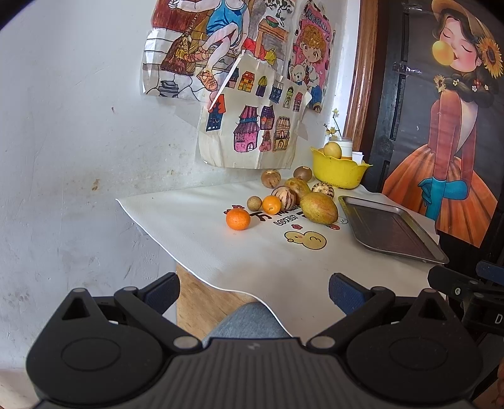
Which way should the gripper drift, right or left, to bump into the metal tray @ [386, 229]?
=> Right.
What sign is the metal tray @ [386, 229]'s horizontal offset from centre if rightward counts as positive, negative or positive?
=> Positive.
